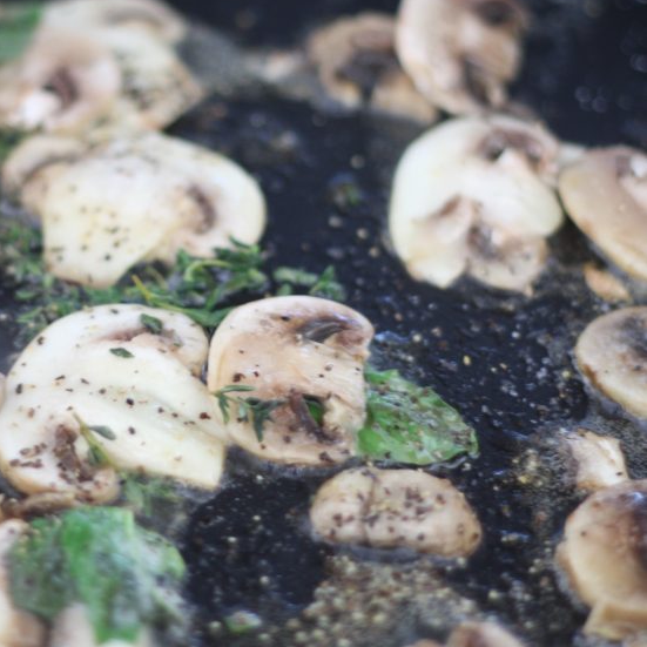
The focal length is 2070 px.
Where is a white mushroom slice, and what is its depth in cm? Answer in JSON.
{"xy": [110, 403], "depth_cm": 39.1}
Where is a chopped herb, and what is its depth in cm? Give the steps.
Position in the image: (98, 572)
Endpoints: (9, 552), (179, 588)
Size in the image = √((179 - 9)² + (588 - 552)²) = 174 px
Real size ≈ 3.0 cm
Distance = focal length × real size / size in the image = 2070 × 3.0 / 174 = 35.7 cm
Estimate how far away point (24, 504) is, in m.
0.38
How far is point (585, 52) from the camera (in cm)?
50.6
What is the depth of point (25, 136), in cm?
46.2
